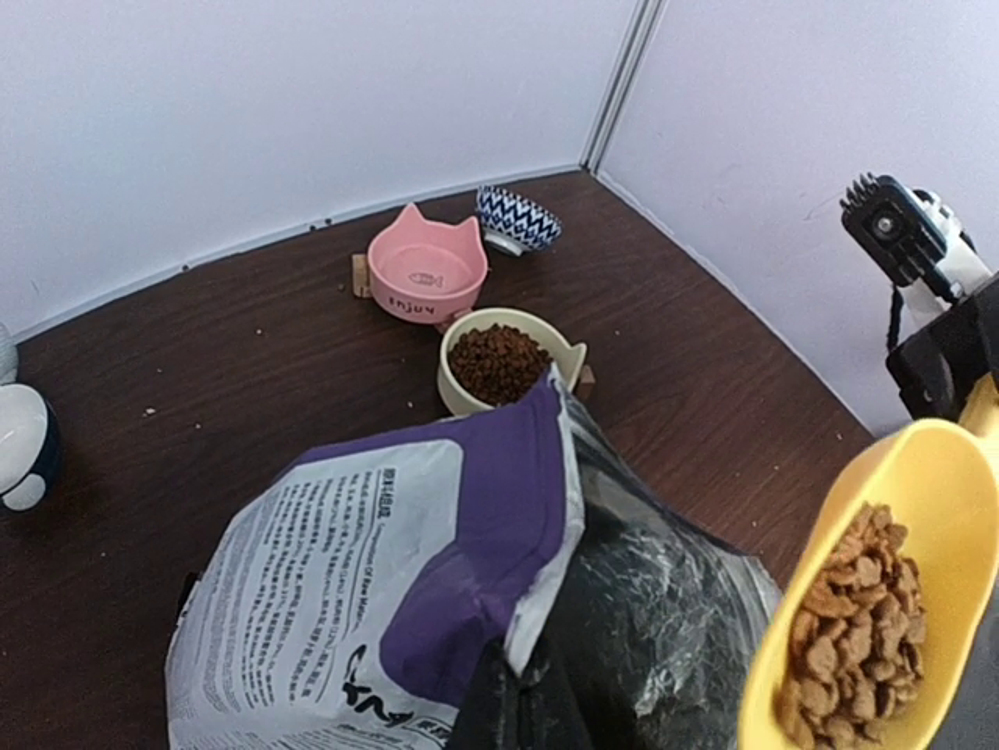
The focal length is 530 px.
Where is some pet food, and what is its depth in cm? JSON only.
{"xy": [497, 363], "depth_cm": 48.1}
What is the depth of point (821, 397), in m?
0.638
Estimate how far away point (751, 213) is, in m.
0.713
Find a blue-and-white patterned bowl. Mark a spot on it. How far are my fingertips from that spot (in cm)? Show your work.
Where the fingertips would meet: at (518, 663), depth ≈ 9.3 cm
Blue-and-white patterned bowl: at (519, 227), depth ≈ 58.4 cm
Forward = object depth - fingertip depth = 58.4 - 9.3 = 49.1 cm
Right of the fingertips ≈ 0.6 cm
Down from the fingertips ≈ -24.1 cm
Straight-line distance = sqrt(forward^2 + right^2 + down^2) = sqrt(49.1^2 + 0.6^2 + (-24.1)^2) = 54.7 cm
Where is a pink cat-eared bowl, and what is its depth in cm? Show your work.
Pixel: (428, 266)
Edges: (367, 254), (485, 278)
Apparent size = sqrt((485 - 367)^2 + (278 - 254)^2) = 120 px
Real size ≈ 12.7 cm
Distance from the camera = focal length * real size / apparent size = 530 * 12.7 / 120 = 56.1 cm
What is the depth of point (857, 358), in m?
0.659
